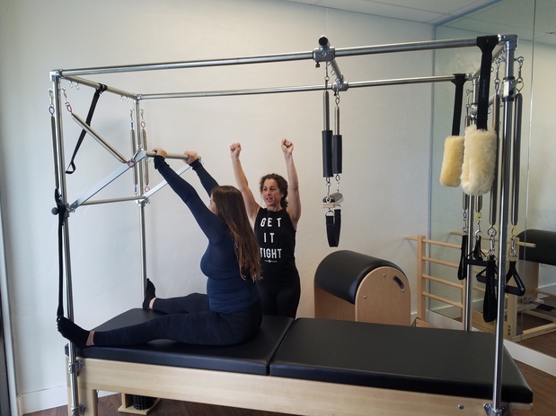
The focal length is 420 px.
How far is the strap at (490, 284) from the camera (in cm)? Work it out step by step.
Edges: (490, 254), (490, 322)
Real size ~ 28.9 cm
Size in pixels = 322 - 254 = 68 px
Depth = focal length * real size / size in pixels = 420 * 28.9 / 68 = 178.5 cm
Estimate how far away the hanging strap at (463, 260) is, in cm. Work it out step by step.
Edges: (465, 233), (461, 280)
Real size ~ 28.0 cm
Size in pixels = sqrt((465 - 461)**2 + (280 - 233)**2) = 47 px
Depth = focal length * real size / size in pixels = 420 * 28.0 / 47 = 250.2 cm
